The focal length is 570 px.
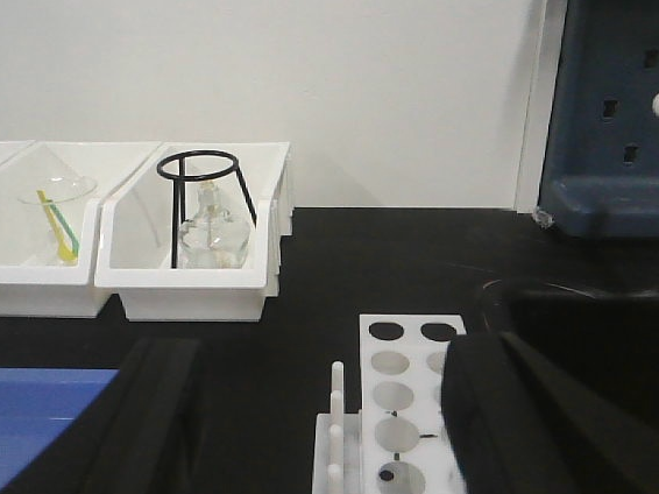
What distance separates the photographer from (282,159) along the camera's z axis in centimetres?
63.1

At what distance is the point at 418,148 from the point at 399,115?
1.96 inches

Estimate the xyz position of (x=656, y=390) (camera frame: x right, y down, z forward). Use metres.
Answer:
(0.338, 0.149, 0.610)

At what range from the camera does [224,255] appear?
60.0cm

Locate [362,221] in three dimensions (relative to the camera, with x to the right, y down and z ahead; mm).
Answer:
(43, -32, 741)

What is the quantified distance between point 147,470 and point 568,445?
0.056 m

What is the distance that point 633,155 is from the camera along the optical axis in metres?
0.694

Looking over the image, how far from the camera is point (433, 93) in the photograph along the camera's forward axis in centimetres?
70.6

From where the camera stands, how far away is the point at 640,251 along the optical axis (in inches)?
25.65

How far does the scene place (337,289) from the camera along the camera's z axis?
23.65 inches

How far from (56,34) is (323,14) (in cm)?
33.1

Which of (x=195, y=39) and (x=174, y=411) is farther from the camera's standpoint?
(x=195, y=39)

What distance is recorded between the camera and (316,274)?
627mm

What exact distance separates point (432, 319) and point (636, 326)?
30.8 centimetres

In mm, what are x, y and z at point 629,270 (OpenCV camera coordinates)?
(318, 25, 618)

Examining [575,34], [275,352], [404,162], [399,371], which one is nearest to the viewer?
[399,371]

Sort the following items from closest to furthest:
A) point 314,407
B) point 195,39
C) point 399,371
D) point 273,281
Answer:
point 399,371, point 314,407, point 273,281, point 195,39

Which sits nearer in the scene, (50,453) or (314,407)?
(50,453)

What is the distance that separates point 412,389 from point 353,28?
48.5 centimetres

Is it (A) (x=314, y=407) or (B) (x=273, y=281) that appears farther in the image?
(B) (x=273, y=281)

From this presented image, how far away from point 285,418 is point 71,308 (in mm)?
251

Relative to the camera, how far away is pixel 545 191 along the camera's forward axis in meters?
0.718

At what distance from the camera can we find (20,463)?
40.8 cm
